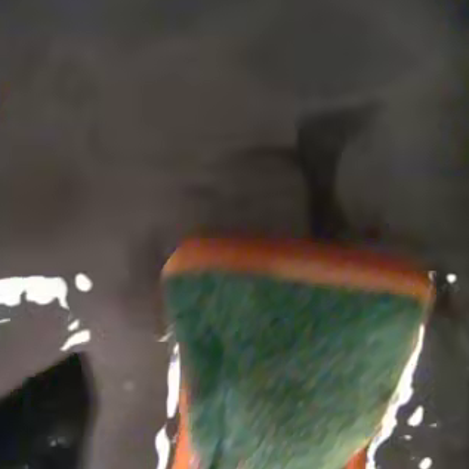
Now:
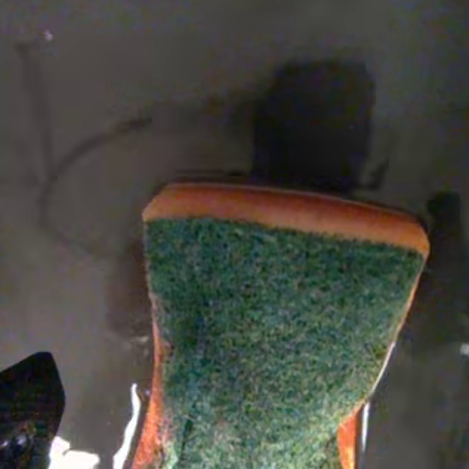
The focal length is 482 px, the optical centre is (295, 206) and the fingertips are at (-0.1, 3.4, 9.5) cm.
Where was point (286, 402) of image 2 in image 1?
[301, 445]
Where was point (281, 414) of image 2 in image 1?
[297, 456]
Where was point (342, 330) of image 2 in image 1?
[350, 376]
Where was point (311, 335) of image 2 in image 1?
[321, 381]
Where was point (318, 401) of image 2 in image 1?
[329, 443]
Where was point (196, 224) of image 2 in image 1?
[211, 279]
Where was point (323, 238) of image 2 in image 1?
[329, 290]
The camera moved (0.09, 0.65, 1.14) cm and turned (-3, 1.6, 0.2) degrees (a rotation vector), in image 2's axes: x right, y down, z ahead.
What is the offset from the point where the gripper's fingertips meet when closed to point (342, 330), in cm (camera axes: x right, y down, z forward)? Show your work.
In image 1: (350, 376)
Lens distortion: small
With the camera's turn undone = (350, 376) rotated by (3, -1.6, -0.2) degrees = (336, 348)
Disparity in y = 348 - 330 = 18 px
Pixels from centre = 348 - 206 = 142 px
Depth = (focal length * move down - pixels from centre * move ahead) / disparity = (482 * 0.65 - 142 * 1.14) / 18 = (313.3 - 161.88) / 18 = 151.42 / 18 = 8.4 cm
Right of the camera = (x - centre x) * depth / focal length = (342 - 295) * 8.4 / 482 = 0.8 cm
Down from the camera = (y - centre y) * depth / focal length = (330 - 206) * 8.4 / 482 = 2.2 cm
Offset = (right, down, depth) - fingertips = (0.8, 2.2, 8.4) - (-0.1, 3.4, 9.5) = (0.9, -1.2, -1.1) cm
Between the fingers? maybe
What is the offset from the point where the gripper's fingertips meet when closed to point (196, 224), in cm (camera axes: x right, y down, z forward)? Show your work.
In image 1: (211, 279)
Lens distortion: small
With the camera's turn undone = (211, 279) rotated by (3, -1.6, -0.2) degrees = (198, 254)
Disparity in y = 254 - 224 = 30 px
Pixels from centre = 254 - 206 = 48 px
Depth = (focal length * move down - pixels from centre * move ahead) / disparity = (482 * 0.65 - 48 * 1.14) / 30 = (313.3 - 54.72) / 30 = 258.58 / 30 = 8.6 cm
Right of the camera = (x - centre x) * depth / focal length = (196 - 295) * 8.6 / 482 = -1.8 cm
Down from the camera = (y - centre y) * depth / focal length = (224 - 206) * 8.6 / 482 = 0.3 cm
Offset = (right, down, depth) - fingertips = (-1.8, 0.3, 8.6) - (-0.1, 3.4, 9.5) = (-1.7, -3.1, -0.9) cm
Between the fingers? no
